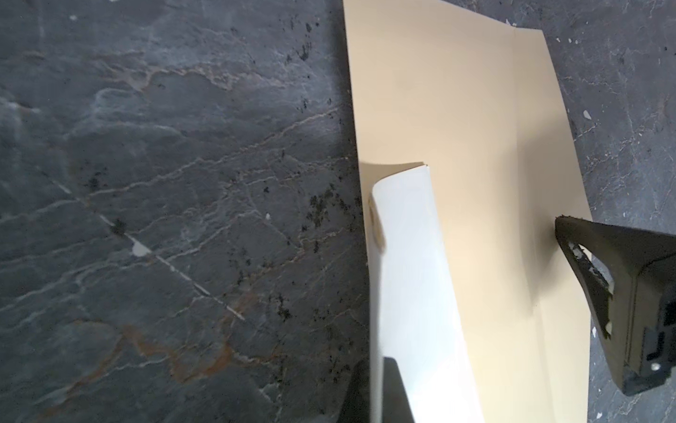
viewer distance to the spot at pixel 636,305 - 0.107 m
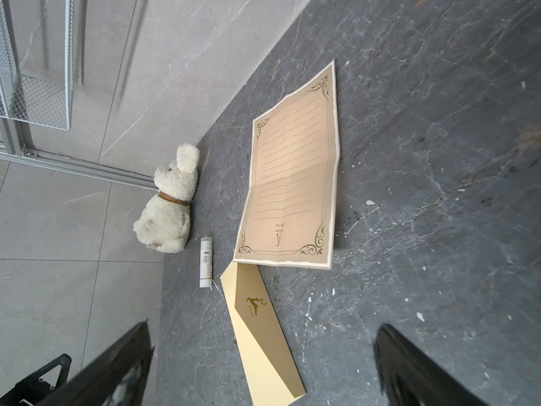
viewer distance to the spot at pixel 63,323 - 0.616 m
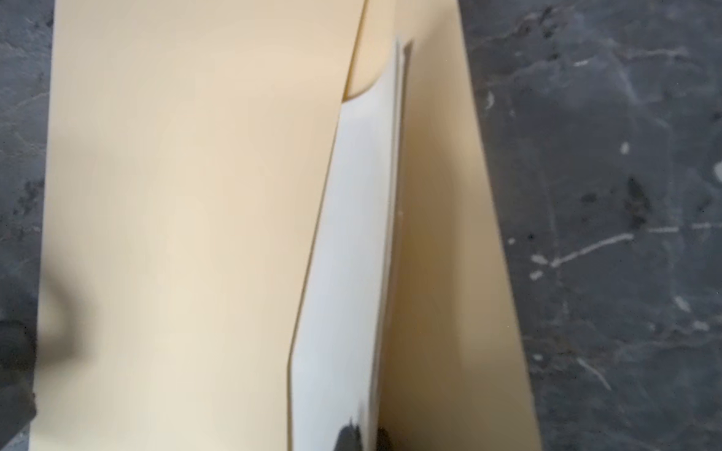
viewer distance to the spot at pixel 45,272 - 0.137 m
